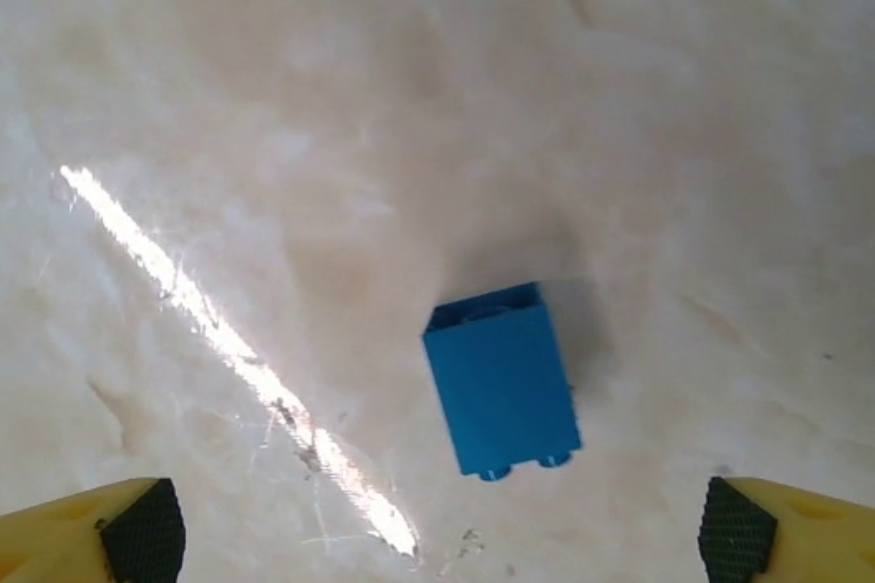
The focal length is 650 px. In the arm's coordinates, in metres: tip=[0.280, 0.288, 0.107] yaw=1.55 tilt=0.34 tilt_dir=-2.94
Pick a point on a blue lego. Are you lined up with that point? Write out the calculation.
Blue lego: at (491, 342)
Spot straight below the gripper: (465, 377)
Gap right in the picture ≈ 0.006 m
Gap up in the picture ≈ 0.009 m
Picture right, in the arm's axes = (cos(yaw), sin(yaw)) = (cos(1.55), sin(1.55)) = (0.021, 1.000)
Picture up, in the arm's axes = (-sin(yaw), cos(yaw)) = (-1.000, 0.021)
Move = gap right * picture right + gap up * picture up = 0.006 * (0.021, 1.000) + 0.009 * (-1.000, 0.021) = (-0.009, 0.006) m
Target = tip + move = (0.280, 0.288) + (-0.009, 0.006) = (0.271, 0.294) m
Distance to move = sqrt((-0.009)^2 + 0.006^2) = 0.011 m
Lined up (within 0.02 m)? 0.011 < 0.02, so yes
